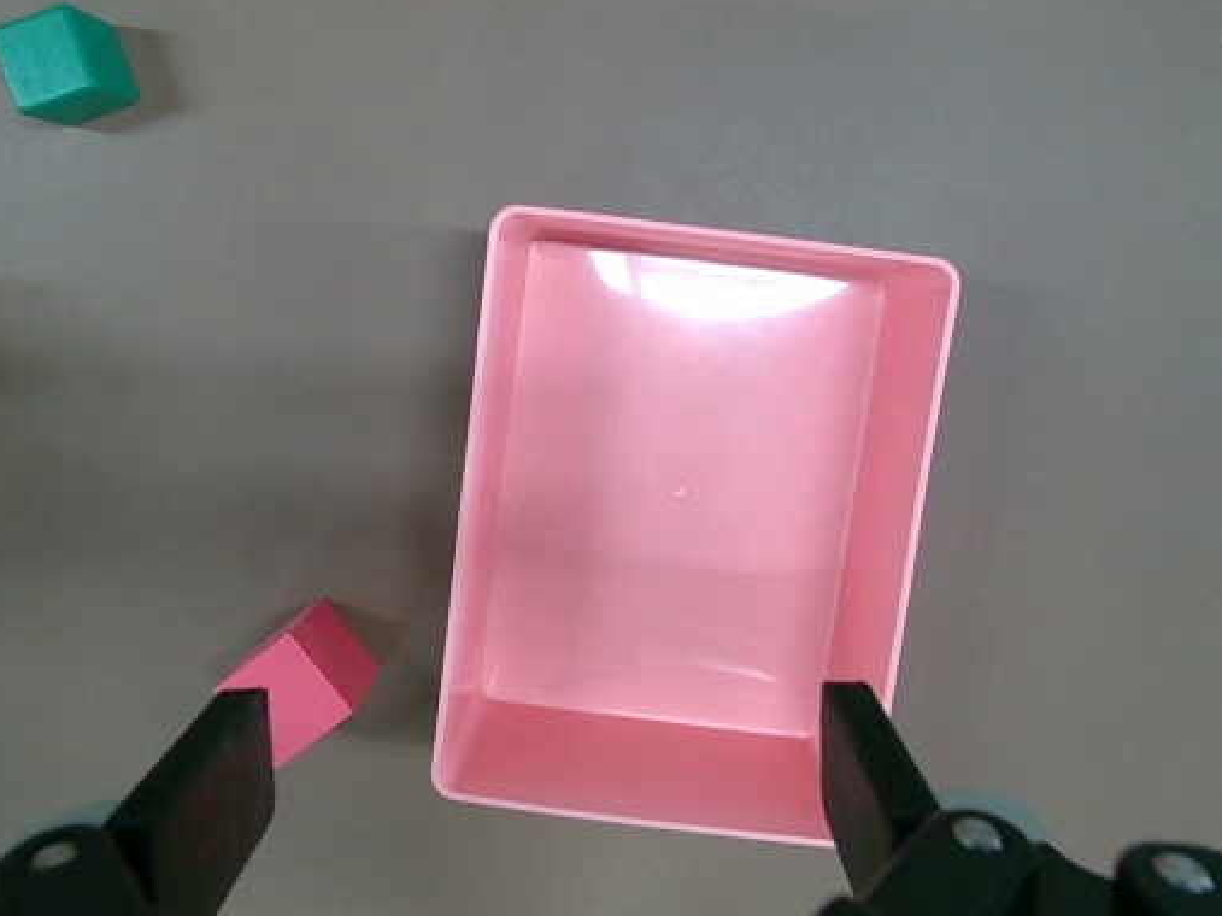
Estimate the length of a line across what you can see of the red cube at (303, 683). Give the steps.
Actual size ≈ 6.4 cm
Opposite edges: (270, 638), (336, 727)
Size in the image = √((336 − 270)² + (727 − 638)²) = 111 px
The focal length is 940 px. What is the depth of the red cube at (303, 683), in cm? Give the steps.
Depth = focal length × actual size / size in the image = 940 × 6.4 / 111 = 54.2 cm
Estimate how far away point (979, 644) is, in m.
0.587
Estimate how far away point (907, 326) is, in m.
0.522
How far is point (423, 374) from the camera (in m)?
0.579
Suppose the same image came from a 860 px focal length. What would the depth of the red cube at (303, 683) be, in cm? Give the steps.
Depth = focal length × actual size / size in the image = 860 × 6.4 / 111 = 49.6 cm
